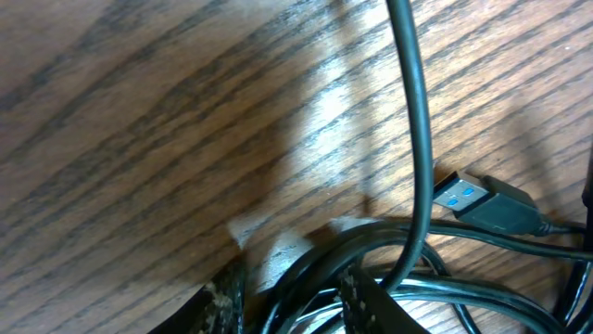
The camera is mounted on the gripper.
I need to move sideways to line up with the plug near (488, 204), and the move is 0.063m right.
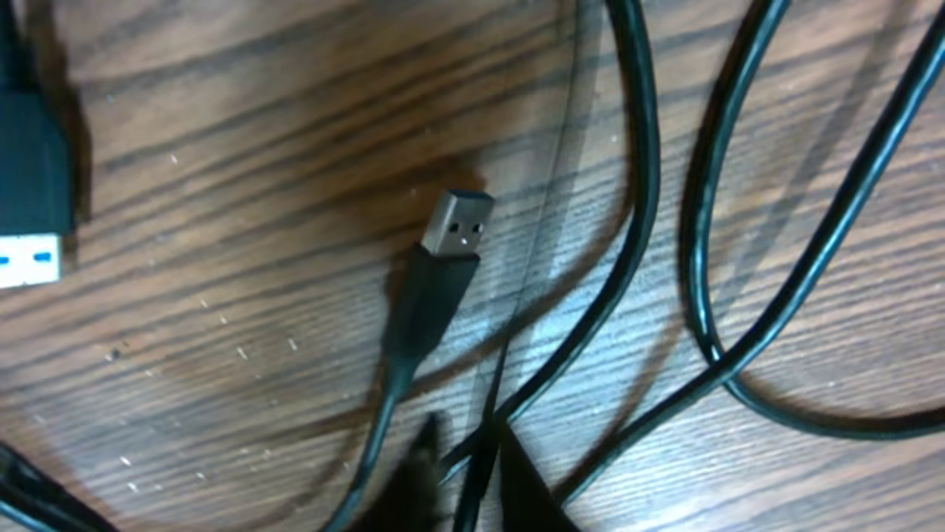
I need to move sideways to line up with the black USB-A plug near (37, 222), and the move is 0.082m left.
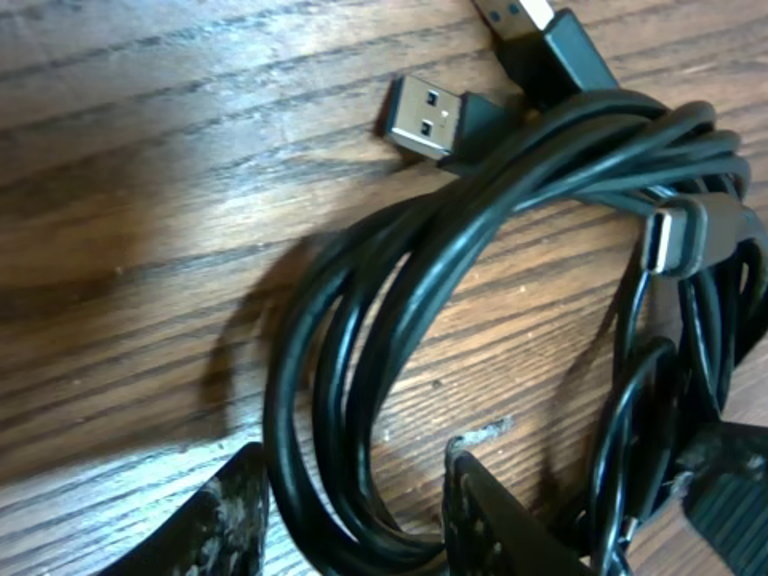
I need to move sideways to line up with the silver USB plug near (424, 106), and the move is 0.012m right.
